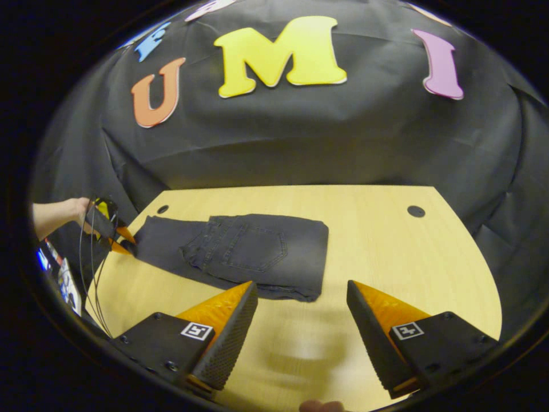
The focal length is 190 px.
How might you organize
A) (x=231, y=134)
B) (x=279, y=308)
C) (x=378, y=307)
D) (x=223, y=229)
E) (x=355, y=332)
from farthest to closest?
1. (x=231, y=134)
2. (x=223, y=229)
3. (x=279, y=308)
4. (x=355, y=332)
5. (x=378, y=307)

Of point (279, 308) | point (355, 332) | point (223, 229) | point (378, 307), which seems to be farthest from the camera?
point (223, 229)

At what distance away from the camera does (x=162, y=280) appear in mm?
365

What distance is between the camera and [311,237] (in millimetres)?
364

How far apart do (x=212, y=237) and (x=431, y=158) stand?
66.5 centimetres

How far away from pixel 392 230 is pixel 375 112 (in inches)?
14.14

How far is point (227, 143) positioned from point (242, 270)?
0.449 meters

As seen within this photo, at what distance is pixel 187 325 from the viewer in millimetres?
73

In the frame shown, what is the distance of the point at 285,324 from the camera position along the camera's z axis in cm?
25.6

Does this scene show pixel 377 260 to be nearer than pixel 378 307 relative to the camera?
No

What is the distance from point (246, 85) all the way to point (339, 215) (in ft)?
1.662

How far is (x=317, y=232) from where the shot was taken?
1.237 ft

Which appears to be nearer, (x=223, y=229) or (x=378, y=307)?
(x=378, y=307)

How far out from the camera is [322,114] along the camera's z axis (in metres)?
0.423

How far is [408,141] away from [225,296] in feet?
1.885

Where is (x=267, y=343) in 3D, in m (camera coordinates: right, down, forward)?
(-0.025, 0.262, 0.227)

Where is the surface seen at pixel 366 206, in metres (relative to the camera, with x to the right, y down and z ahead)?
(0.259, 0.000, 0.470)

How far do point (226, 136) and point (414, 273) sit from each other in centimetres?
66.7

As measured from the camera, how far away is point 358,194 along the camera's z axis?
0.520 meters

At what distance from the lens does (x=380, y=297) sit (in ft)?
0.328

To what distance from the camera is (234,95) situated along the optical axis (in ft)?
1.494

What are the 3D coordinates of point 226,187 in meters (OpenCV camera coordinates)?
(-0.190, -0.079, 0.696)
